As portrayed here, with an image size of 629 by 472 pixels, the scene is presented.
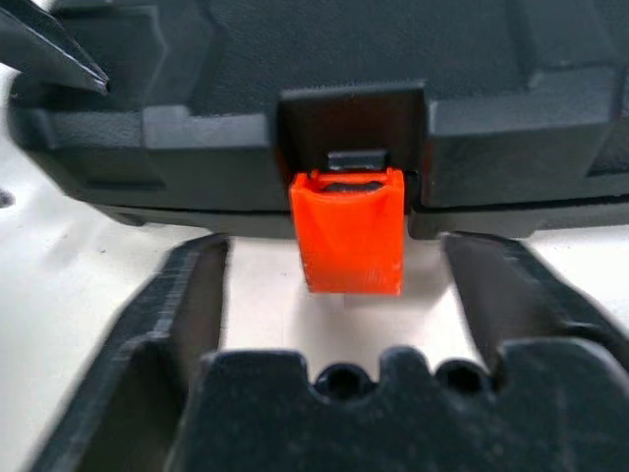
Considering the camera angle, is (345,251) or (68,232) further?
(68,232)

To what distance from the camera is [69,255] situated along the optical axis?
15.6 centimetres

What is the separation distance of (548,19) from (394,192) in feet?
0.188

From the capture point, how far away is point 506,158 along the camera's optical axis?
92 millimetres

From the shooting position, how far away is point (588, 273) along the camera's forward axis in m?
0.121

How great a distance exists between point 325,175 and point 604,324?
0.067m

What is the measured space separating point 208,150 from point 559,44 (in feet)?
0.287

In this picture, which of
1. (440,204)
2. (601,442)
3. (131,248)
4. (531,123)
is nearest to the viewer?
(601,442)

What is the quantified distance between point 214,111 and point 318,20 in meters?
0.041

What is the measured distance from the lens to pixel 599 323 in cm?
6.1

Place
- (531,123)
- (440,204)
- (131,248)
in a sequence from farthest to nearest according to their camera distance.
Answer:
(131,248) > (440,204) > (531,123)

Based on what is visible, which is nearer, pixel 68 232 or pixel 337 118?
pixel 337 118

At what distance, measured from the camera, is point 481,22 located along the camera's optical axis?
0.098 meters

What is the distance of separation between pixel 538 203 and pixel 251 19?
3.92 inches

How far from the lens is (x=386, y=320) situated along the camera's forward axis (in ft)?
0.417

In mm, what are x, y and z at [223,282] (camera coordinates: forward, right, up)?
(114, -25, -14)

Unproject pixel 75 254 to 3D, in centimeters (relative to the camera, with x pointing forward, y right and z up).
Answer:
(15.6, -9.5, -0.8)

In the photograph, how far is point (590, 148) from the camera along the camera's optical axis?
88 millimetres

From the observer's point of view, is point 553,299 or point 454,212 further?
point 454,212

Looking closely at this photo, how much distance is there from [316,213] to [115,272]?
96 mm

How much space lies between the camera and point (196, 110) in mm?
102

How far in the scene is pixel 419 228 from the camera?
12.8 cm

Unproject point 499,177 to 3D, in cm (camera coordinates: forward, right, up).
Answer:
(9.8, 4.8, 1.5)
